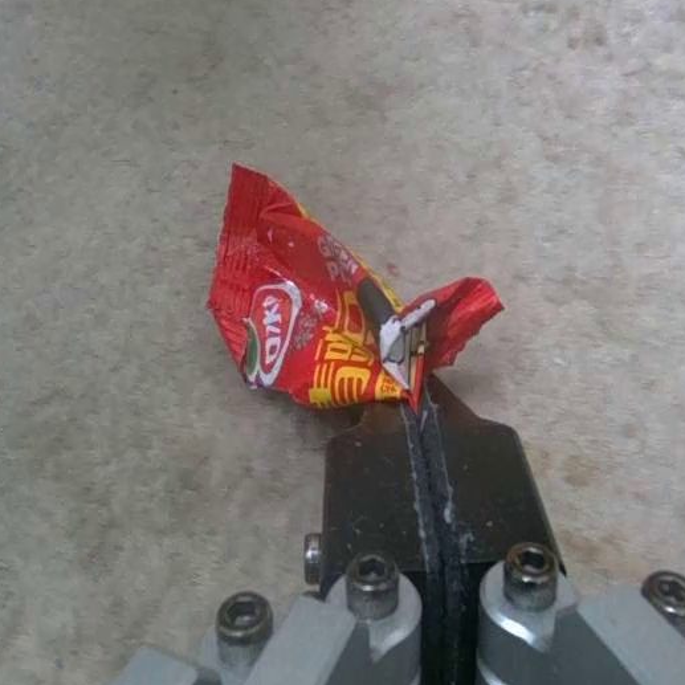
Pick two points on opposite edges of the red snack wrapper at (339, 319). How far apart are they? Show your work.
True span: about 5.0 cm
Opposite edges: (217, 260), (440, 368)
Apparent span = sqrt((440 - 217)^2 + (368 - 260)^2) = 248 px
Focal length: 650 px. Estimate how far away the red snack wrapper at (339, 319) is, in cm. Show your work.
Depth = focal length * true span / apparent span = 650 * 5.0 / 248 = 13.1 cm
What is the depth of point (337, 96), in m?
0.17
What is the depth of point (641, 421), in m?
0.13
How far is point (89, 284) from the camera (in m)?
0.15
